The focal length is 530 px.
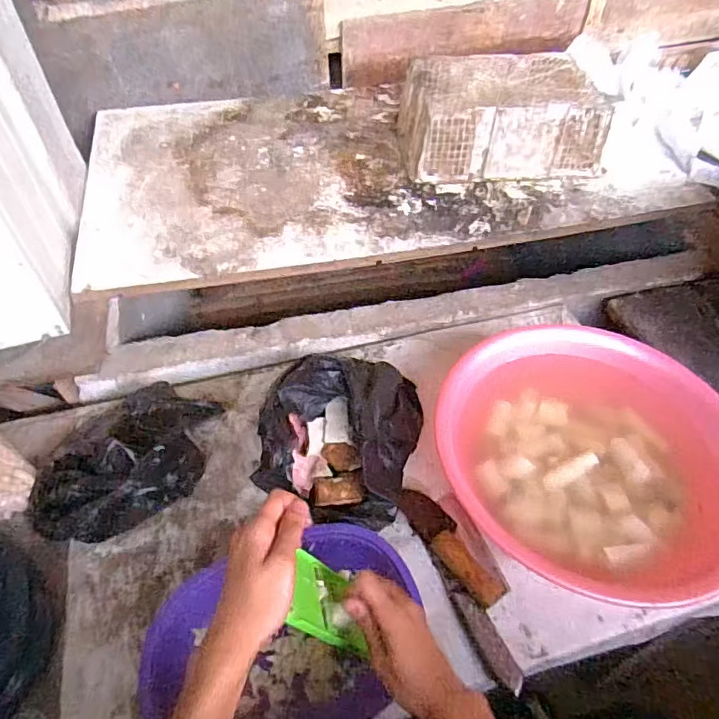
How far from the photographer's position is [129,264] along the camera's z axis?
1007 millimetres

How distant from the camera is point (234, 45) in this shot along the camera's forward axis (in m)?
1.40

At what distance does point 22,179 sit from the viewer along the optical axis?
877mm

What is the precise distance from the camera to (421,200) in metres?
1.19

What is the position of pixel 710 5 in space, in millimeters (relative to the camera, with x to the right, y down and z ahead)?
(1171, -1181, 1759)

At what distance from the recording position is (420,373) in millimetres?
911

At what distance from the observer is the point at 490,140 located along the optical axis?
1.18m

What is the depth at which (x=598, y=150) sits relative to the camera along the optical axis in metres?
1.22

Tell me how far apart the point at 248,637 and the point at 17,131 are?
93.2 centimetres

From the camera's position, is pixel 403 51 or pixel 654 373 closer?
pixel 654 373

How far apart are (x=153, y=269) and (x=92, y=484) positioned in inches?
18.10

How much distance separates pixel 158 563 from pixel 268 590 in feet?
1.20

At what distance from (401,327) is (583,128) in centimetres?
65.7

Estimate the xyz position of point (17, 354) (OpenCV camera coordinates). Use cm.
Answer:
(-57.9, -0.9, 89.3)

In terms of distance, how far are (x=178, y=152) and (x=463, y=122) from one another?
0.69 meters

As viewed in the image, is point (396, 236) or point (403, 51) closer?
point (396, 236)

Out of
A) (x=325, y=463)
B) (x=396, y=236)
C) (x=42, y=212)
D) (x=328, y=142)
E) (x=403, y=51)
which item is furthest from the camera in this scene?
(x=403, y=51)

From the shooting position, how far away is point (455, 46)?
61.49 inches

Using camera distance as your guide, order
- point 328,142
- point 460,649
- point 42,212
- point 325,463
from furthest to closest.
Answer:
point 328,142 → point 42,212 → point 325,463 → point 460,649

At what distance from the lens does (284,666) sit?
611 mm

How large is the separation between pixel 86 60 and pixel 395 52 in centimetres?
82.9

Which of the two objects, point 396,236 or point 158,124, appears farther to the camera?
point 158,124

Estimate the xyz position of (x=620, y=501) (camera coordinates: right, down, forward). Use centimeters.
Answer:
(34.9, 19.0, 70.6)
